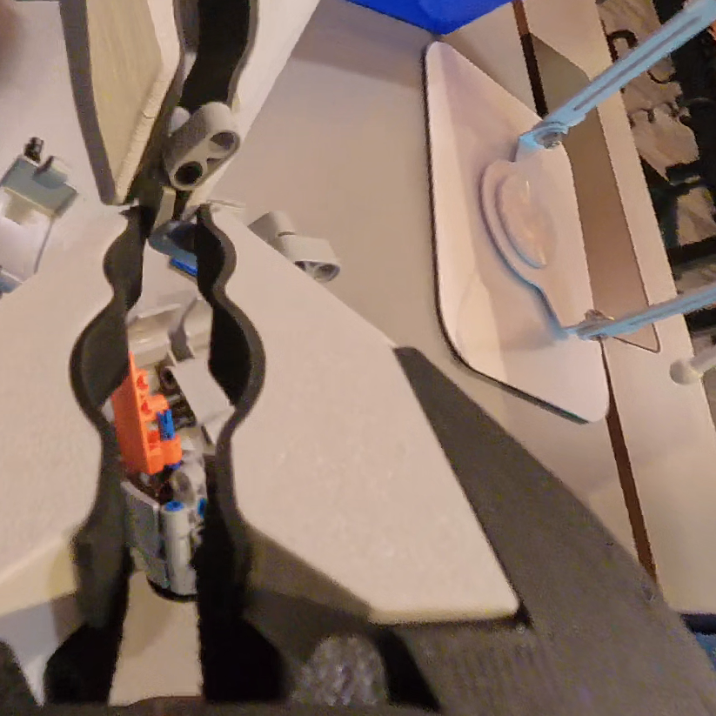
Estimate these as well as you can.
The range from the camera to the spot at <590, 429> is 48.6 centimeters.
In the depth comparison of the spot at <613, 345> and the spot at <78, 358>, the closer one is the spot at <78, 358>.
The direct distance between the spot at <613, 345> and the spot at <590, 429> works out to 8.7 centimeters.
